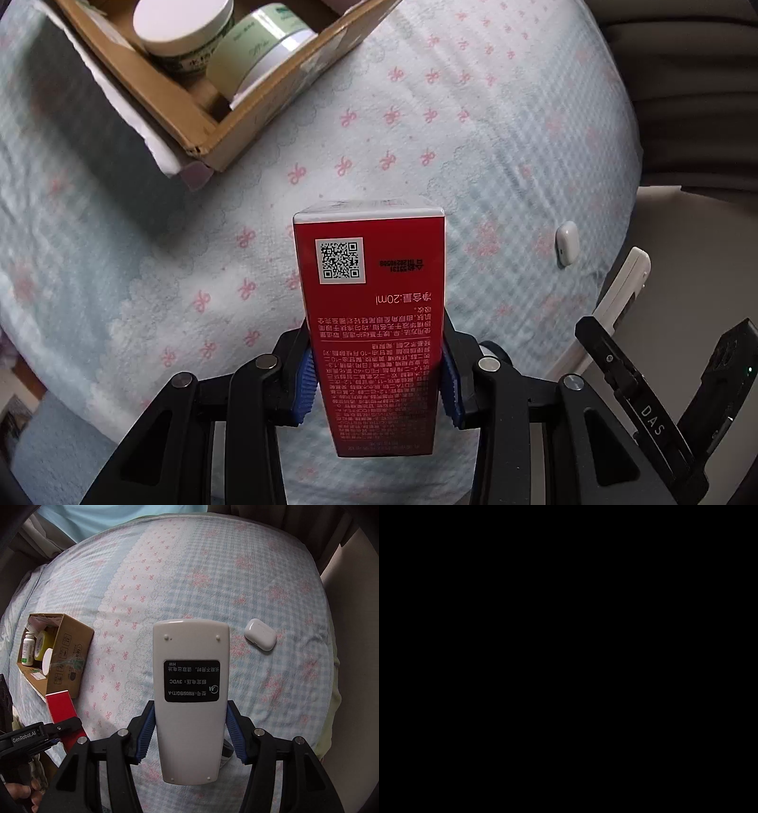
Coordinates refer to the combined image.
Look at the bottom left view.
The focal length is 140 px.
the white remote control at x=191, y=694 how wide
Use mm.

About 51 mm

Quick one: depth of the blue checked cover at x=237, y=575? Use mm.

About 243 mm

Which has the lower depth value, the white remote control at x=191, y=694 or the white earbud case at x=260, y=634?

The white remote control

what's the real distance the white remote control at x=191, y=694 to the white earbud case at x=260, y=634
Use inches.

About 6.9 in

